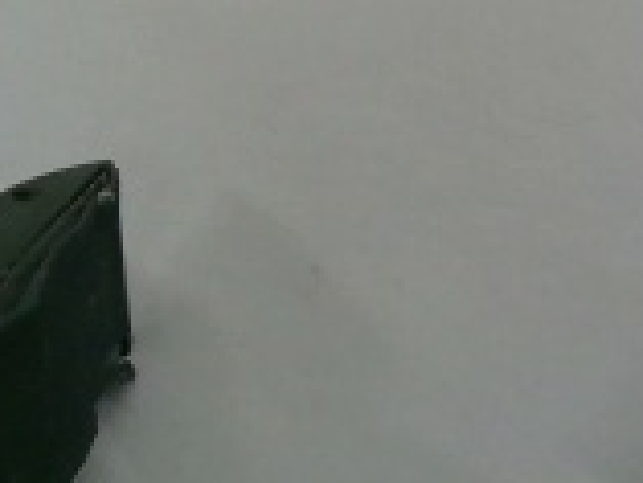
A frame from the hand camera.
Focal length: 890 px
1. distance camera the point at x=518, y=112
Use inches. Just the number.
4.7
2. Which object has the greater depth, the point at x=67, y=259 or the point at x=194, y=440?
point at x=194, y=440
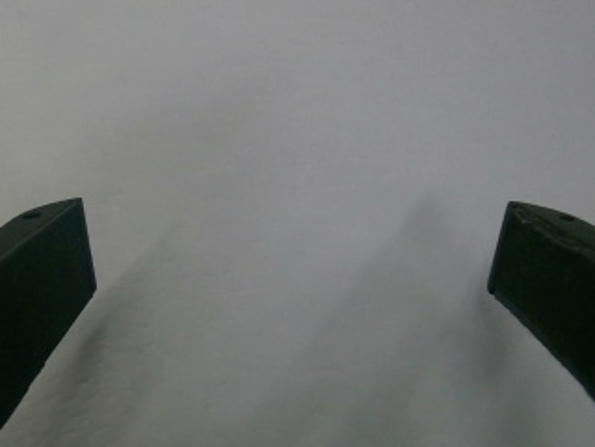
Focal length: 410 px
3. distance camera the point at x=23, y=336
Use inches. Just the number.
2.6
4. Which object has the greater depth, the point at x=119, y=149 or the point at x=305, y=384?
point at x=119, y=149
